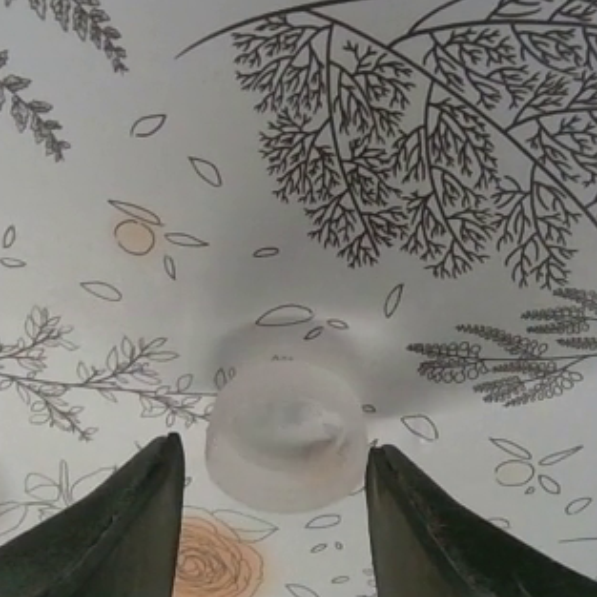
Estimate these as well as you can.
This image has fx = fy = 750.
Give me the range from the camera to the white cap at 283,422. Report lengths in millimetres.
157 mm
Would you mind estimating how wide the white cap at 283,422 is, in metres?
0.034 m
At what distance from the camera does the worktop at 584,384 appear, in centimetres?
14.8 cm
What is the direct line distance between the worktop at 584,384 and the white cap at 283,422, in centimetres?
6.1 cm
